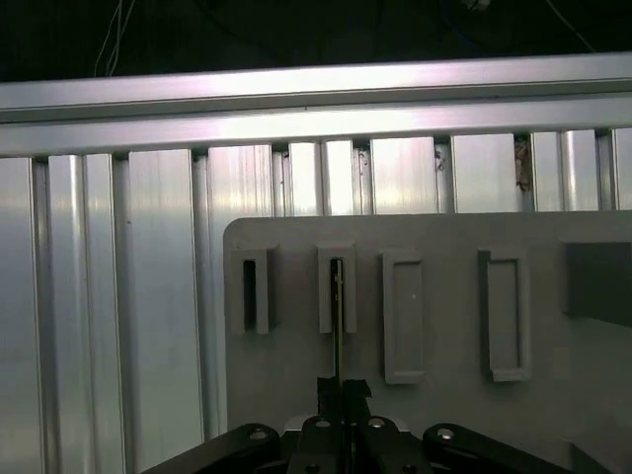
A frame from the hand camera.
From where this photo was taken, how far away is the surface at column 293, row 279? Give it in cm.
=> It's 18.3 centimeters away.
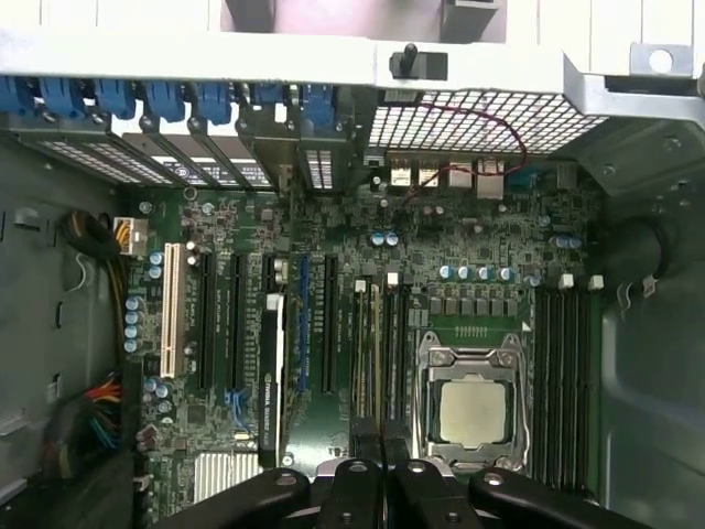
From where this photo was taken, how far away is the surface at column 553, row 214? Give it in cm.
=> It's 30.0 centimeters away.
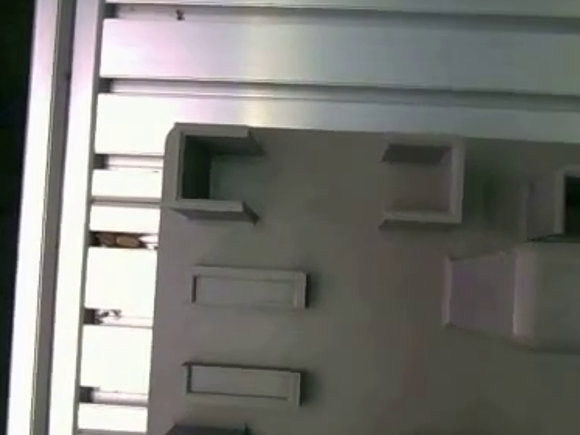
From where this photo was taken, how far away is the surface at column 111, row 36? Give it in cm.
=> It's 32.8 centimeters away.
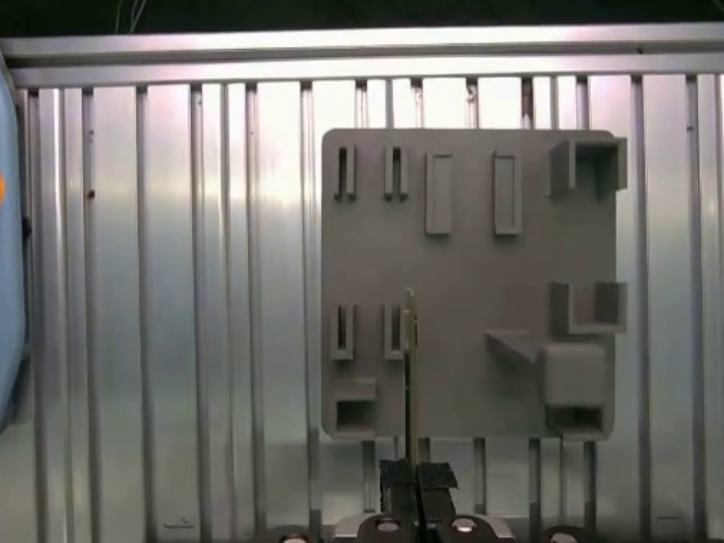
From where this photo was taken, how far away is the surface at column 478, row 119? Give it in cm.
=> It's 40.6 centimeters away.
